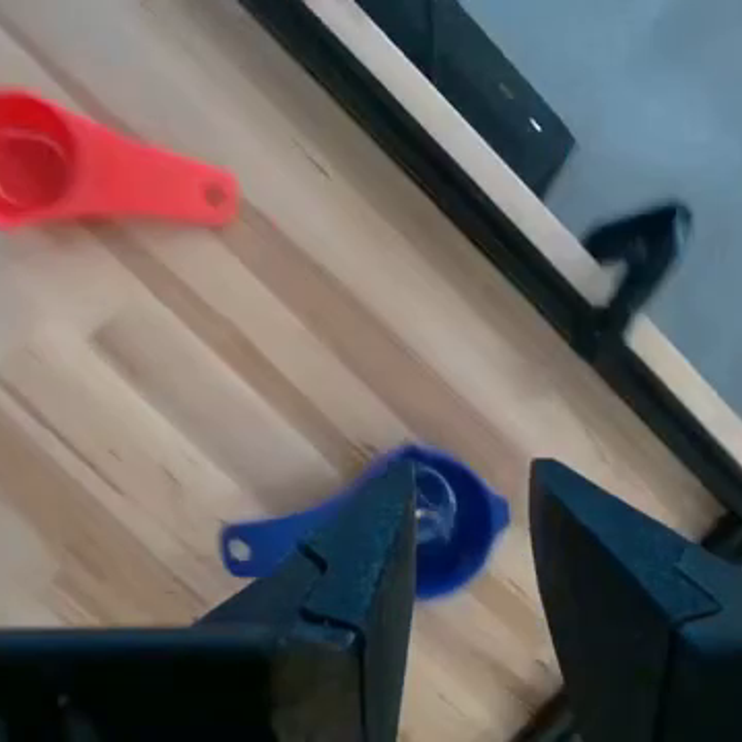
What is the remaining forward travel for the fingers to reach the red cup? Measure in millimeters. A rough figure will do. Number only.

250

In end-effector terms, how much left/right and up/down until the tool tip points at the red cup? Measure in millimeters. A rough figure will do. Number only. Positive means right and up.

(-202, +37)

